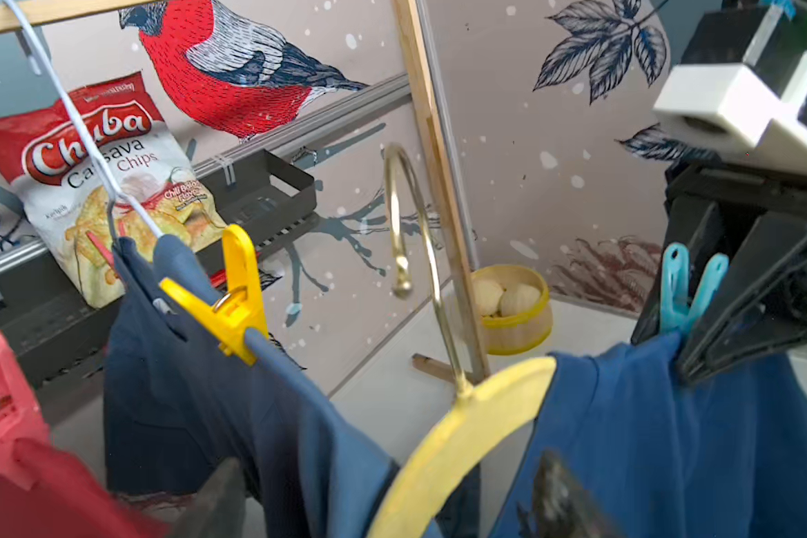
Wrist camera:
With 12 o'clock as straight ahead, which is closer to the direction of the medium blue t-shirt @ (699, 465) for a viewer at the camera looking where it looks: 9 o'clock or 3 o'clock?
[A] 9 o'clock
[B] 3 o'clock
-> B
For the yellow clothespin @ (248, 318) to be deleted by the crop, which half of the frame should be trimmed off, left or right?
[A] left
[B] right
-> A
